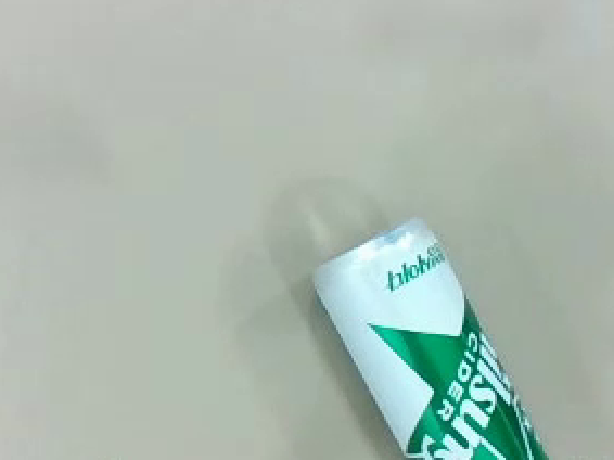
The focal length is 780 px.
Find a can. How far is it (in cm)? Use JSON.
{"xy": [393, 298], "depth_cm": 29.1}
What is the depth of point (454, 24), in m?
0.362
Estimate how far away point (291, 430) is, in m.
0.327
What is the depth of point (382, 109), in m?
0.349
